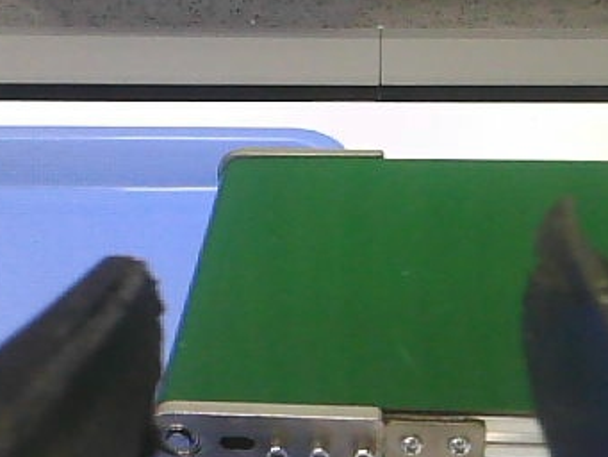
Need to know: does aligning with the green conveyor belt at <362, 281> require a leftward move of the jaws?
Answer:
No.
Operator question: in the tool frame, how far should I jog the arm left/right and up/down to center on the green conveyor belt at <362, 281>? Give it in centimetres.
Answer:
1.0cm right / 11.4cm down.
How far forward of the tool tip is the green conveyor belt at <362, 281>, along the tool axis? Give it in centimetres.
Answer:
20.4cm.
